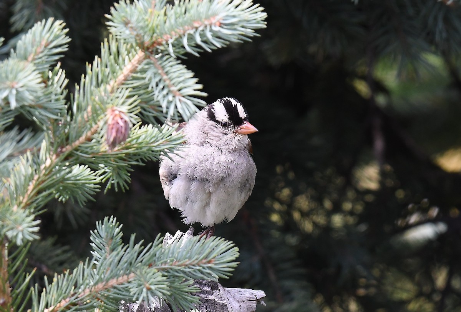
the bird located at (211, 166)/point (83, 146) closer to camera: point (83, 146)
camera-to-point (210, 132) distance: 21.4 inches
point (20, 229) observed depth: 13.5 inches
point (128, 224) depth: 23.1 inches
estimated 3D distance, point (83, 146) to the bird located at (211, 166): 6.2 inches
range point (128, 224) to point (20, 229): 9.6 inches
